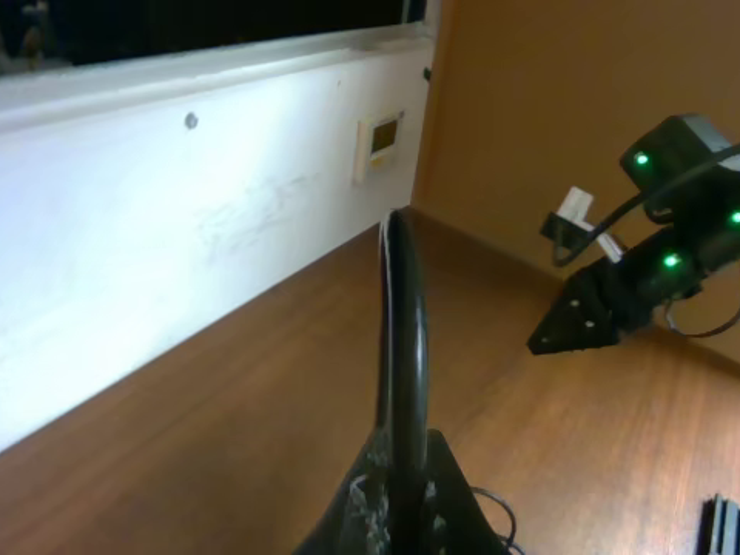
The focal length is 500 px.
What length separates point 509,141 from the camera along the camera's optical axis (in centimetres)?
97.3

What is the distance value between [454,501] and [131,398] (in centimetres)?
72.4

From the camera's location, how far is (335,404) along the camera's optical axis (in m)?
0.720

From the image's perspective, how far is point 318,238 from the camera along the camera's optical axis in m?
0.956

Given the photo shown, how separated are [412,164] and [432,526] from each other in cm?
110.2

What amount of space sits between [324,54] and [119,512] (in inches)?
26.37

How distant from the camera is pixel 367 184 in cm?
101.2

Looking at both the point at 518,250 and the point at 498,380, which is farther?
the point at 518,250

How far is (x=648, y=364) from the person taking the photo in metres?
0.849

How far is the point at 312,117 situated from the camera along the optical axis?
796 millimetres

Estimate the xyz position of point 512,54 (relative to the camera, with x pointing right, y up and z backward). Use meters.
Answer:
(0.263, 0.409, -0.896)

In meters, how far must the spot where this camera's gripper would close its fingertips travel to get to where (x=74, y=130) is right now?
0.560

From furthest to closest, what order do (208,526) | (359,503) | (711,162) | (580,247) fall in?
(208,526) → (580,247) → (711,162) → (359,503)

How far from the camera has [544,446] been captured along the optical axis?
2.271ft

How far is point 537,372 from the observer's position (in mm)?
808

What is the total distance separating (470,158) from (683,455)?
26.45 inches

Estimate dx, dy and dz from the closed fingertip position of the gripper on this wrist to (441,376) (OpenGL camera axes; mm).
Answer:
(106, -122, -686)

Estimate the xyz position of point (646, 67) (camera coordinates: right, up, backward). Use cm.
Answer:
(44.8, 34.1, -76.8)

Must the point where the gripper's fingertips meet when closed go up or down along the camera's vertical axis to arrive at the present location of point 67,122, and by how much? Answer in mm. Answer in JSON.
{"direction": "up", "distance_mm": 187}

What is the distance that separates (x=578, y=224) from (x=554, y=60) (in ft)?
1.823

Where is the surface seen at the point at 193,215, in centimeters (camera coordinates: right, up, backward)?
(-23.5, 8.4, -69.6)

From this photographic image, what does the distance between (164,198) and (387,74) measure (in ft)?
1.530

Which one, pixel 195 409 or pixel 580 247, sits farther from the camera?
pixel 195 409

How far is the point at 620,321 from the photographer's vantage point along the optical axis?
1.298 feet

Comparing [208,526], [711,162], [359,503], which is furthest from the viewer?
[208,526]

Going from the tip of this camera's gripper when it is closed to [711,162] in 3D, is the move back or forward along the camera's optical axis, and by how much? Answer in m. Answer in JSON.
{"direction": "forward", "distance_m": 0.263}

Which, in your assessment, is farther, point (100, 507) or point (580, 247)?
point (100, 507)
